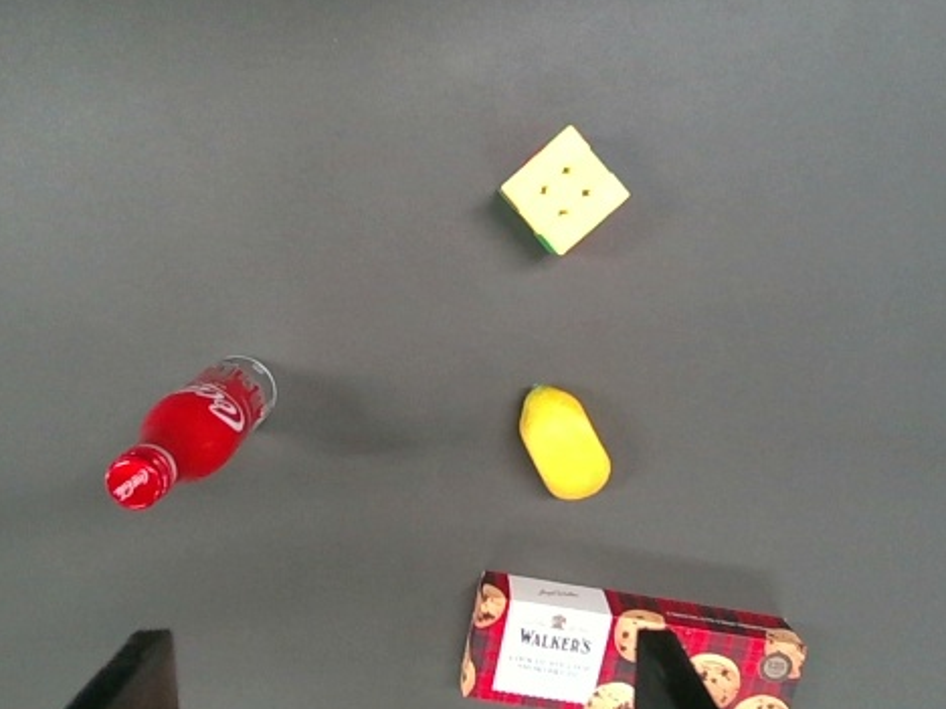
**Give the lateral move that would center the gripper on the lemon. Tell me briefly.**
8.5 centimetres to the right.

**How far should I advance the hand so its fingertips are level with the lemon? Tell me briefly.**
The lemon: 35.7 centimetres.

